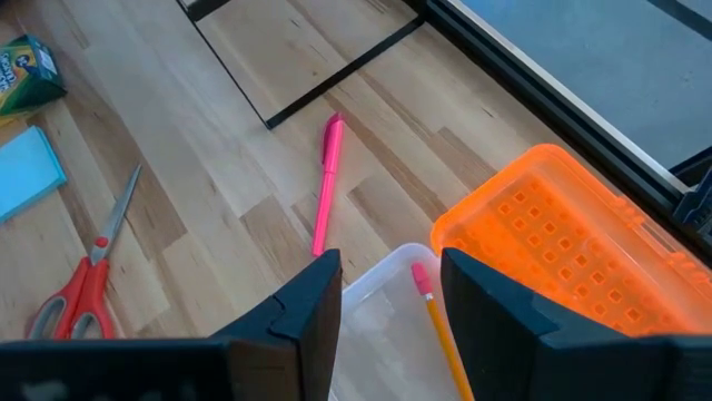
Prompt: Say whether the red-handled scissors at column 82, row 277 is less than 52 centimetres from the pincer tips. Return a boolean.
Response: true

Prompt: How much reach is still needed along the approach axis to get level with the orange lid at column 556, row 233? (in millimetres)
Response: 176 millimetres

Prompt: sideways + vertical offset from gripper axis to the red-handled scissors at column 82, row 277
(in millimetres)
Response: 261 millimetres left, 119 millimetres down

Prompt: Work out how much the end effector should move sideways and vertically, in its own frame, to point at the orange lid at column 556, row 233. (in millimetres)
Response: 150 millimetres right, 73 millimetres down

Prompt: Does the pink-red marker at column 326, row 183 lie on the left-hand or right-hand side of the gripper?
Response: left

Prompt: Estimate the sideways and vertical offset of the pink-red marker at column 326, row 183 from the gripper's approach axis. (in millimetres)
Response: 45 millimetres left, 44 millimetres down

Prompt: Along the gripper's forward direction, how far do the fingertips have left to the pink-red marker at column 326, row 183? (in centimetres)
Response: 21.9 centimetres

